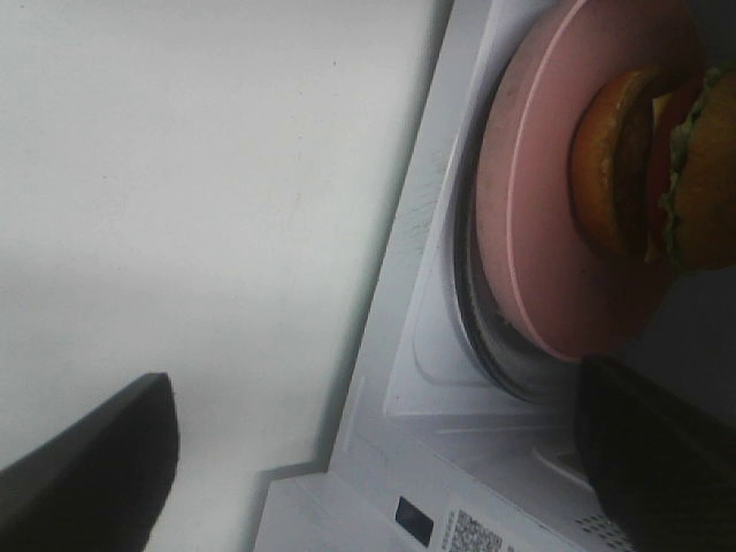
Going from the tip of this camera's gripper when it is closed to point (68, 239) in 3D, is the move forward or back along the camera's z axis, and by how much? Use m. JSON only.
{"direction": "forward", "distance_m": 0.097}

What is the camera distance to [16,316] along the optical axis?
0.694 feet

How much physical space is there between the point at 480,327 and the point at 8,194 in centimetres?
21.5

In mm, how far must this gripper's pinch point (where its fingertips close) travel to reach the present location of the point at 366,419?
160

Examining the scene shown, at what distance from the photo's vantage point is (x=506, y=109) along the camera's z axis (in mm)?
245

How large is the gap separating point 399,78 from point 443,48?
0.087 feet

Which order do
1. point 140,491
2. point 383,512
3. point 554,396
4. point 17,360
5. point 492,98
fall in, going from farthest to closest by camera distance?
point 554,396 → point 492,98 → point 383,512 → point 17,360 → point 140,491

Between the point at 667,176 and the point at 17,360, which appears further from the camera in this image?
the point at 667,176

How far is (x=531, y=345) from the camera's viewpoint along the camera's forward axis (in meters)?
0.331

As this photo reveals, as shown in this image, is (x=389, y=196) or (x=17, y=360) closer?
(x=17, y=360)

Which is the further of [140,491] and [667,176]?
[667,176]

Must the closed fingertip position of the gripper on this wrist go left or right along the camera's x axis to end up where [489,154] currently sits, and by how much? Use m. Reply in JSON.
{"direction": "right", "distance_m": 0.052}

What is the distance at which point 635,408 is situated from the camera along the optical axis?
10.3 cm

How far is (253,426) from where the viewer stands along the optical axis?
0.289m

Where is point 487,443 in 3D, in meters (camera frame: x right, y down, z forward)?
(0.057, 0.090, 0.276)

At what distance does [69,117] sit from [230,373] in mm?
130

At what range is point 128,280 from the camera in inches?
9.20

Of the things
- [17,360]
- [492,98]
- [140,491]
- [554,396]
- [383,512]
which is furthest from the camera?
[554,396]

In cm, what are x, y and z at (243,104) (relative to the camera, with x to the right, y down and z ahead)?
(-5.4, -6.6, 25.0)

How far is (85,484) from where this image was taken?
0.085 metres

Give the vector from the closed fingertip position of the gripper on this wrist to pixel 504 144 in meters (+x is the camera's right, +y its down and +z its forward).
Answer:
(0.057, -0.078, 0.121)

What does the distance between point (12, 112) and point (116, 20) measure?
0.050 meters

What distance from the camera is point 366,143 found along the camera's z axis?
294mm

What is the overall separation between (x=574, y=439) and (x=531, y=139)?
20.5 centimetres

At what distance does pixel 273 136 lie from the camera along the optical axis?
26.1cm

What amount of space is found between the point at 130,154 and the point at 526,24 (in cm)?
19.7

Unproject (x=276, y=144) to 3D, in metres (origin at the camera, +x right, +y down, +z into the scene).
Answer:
(-0.042, -0.051, 0.263)
